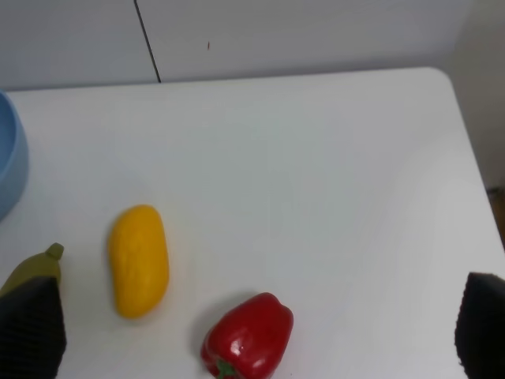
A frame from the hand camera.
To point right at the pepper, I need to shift 0.009 m left and 0.209 m down.
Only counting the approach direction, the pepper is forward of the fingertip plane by 0.234 m.
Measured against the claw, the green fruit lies left.
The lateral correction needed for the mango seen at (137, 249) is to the left.
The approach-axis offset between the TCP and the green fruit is 0.332 m.
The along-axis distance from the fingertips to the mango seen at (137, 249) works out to 0.331 m.
